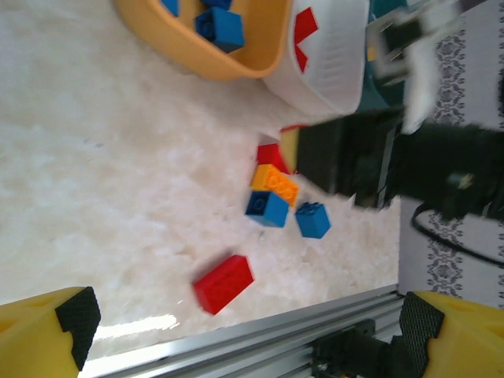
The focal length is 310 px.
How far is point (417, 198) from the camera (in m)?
0.206
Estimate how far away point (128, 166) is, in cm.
27.1
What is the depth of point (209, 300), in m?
0.303
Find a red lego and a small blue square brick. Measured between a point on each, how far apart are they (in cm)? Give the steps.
Red lego: pixel (230, 279), depth ~ 32.3 cm
Small blue square brick: pixel (312, 218), depth ~ 41.3 cm
Gap across the image ~ 11.8 cm
Depth gap = 41.3 - 32.3 = 9.0 cm
Total distance = sqrt(gap across the image**2 + depth gap**2) = sqrt(11.8**2 + 9.0**2) = 14.8 cm
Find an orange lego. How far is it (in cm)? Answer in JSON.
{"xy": [268, 179], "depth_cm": 36.8}
